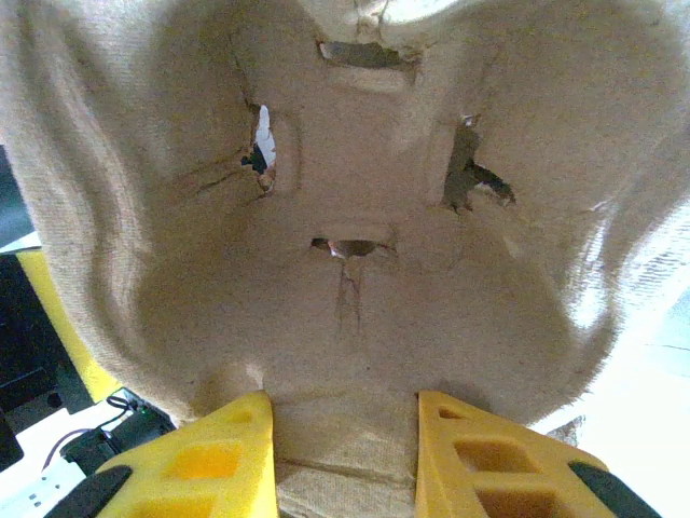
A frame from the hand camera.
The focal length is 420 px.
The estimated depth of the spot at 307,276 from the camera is 10.3 cm.
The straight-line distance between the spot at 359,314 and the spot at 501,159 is 4.5 cm.
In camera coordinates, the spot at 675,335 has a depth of 14.4 cm.
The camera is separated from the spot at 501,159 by 8.4 cm.
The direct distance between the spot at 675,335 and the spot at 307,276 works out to 13.2 cm.
